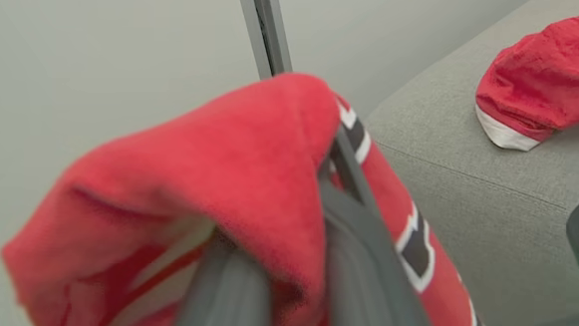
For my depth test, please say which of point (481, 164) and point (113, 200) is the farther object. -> point (481, 164)
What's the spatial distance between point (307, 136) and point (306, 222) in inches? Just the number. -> 0.7
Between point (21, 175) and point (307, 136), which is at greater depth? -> point (21, 175)
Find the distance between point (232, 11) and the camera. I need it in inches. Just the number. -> 28.8
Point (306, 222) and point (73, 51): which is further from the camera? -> point (73, 51)
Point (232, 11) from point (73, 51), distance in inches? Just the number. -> 9.6
